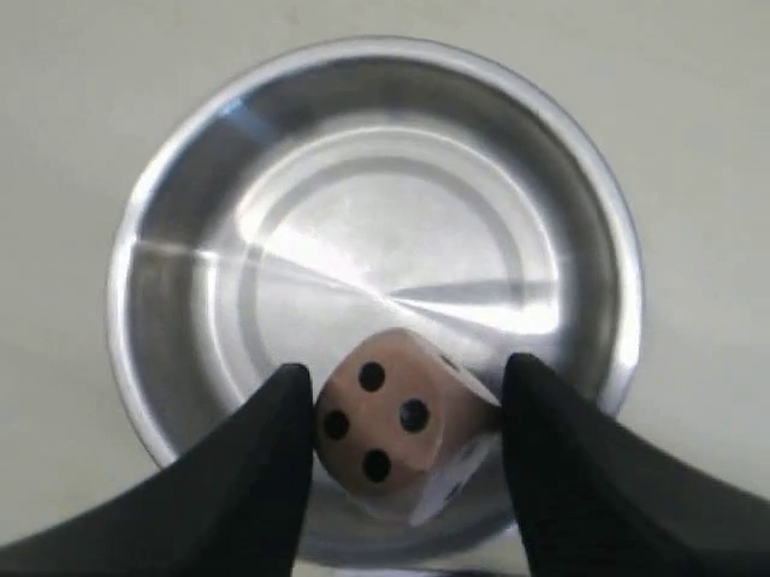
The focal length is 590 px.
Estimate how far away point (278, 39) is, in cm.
25.1
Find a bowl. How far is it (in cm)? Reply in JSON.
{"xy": [373, 54], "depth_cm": 20.3}
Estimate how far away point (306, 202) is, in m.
0.243
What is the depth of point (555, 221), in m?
0.228
